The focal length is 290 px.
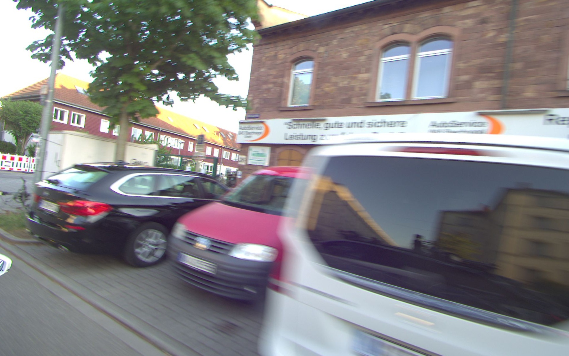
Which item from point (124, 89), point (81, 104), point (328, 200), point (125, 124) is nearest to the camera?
point (328, 200)

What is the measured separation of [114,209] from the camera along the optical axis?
390 centimetres

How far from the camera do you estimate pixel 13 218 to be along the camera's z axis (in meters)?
5.95

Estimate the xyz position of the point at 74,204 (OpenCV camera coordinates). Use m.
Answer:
(-2.71, 0.23, 3.75)

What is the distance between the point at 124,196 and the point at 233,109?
3.70m

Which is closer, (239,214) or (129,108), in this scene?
(239,214)

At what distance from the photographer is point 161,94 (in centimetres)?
768

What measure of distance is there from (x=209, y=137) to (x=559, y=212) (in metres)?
43.9

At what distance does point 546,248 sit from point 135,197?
14.5ft

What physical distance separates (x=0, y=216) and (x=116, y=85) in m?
3.91

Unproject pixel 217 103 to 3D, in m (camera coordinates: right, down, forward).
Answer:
(-1.62, -1.85, 6.87)

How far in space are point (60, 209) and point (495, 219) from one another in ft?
15.7

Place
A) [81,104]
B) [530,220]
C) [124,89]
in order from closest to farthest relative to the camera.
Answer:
[530,220] → [124,89] → [81,104]

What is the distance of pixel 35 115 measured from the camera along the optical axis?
2239 cm

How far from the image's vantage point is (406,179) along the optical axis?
1.63 m

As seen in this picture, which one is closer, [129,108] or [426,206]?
[426,206]

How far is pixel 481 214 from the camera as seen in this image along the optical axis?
1.42m

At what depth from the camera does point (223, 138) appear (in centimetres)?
4625

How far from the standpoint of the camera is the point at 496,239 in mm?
1327

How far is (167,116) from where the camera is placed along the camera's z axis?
3904 cm

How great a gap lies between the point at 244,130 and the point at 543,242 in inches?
503

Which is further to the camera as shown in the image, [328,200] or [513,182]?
[328,200]

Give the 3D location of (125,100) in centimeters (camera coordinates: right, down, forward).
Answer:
(-376, -194, 687)
